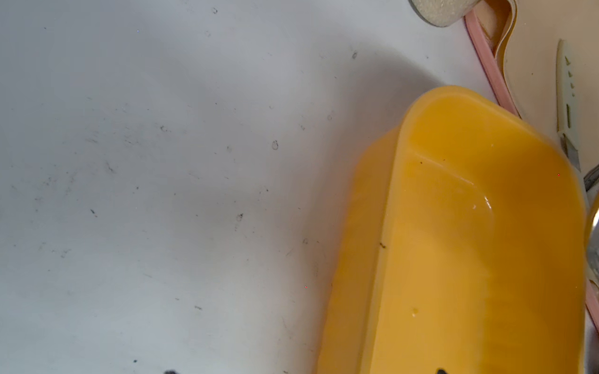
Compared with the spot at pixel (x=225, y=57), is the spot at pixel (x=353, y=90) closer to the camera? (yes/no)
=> No.
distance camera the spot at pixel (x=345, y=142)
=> About 226mm.
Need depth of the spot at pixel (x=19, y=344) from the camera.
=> About 142mm.
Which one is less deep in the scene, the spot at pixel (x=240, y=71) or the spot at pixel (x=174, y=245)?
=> The spot at pixel (x=174, y=245).
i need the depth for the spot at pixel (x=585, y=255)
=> About 205mm.
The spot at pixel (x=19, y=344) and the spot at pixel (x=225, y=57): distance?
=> About 174mm.
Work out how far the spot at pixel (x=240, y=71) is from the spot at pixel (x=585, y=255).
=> About 255mm.
